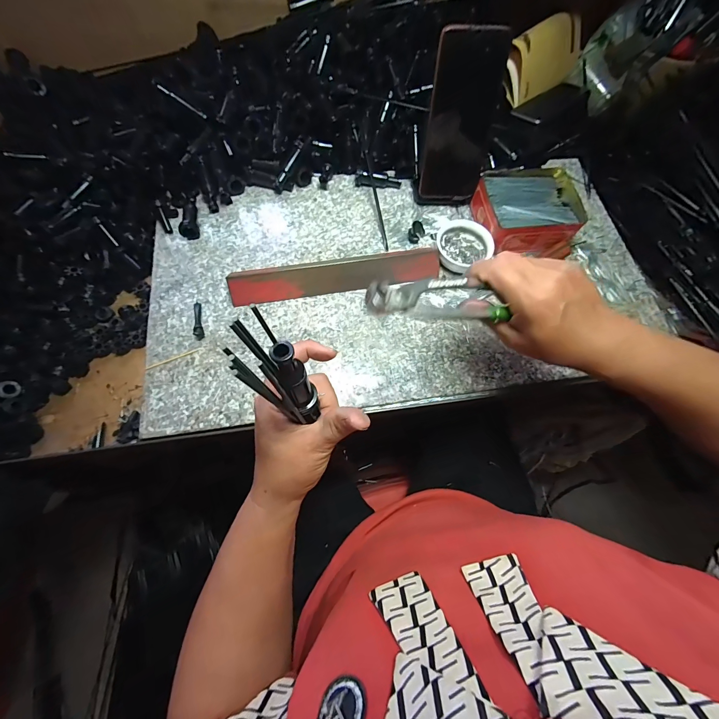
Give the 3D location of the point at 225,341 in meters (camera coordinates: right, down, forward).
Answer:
(-0.158, -0.022, 0.383)

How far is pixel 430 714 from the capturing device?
158 millimetres

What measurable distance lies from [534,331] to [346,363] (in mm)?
197

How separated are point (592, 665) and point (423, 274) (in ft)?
1.229

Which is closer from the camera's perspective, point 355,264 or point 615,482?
point 355,264

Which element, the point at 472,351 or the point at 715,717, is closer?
the point at 715,717

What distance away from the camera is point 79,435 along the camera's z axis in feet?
1.184

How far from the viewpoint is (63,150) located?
46.8 cm

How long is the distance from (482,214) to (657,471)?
3.290 feet

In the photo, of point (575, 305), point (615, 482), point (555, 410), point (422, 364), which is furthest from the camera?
point (615, 482)

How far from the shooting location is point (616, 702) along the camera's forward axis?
0.459 ft

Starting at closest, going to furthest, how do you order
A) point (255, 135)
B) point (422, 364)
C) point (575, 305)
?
point (575, 305), point (422, 364), point (255, 135)

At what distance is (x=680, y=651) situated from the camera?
163mm

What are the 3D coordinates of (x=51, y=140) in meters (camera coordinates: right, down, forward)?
(-0.454, -0.323, 0.481)

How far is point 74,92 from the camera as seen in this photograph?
1.679 feet

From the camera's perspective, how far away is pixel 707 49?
0.521 meters

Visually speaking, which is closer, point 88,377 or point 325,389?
point 325,389

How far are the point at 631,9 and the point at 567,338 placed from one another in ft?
2.045

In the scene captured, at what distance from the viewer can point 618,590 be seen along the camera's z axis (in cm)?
19.9

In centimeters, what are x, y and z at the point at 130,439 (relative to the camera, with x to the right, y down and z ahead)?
(-24.9, 8.7, 35.5)

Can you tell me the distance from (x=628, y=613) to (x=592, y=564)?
0.109 ft

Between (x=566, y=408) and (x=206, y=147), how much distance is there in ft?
2.960

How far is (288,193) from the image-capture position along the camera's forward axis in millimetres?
475
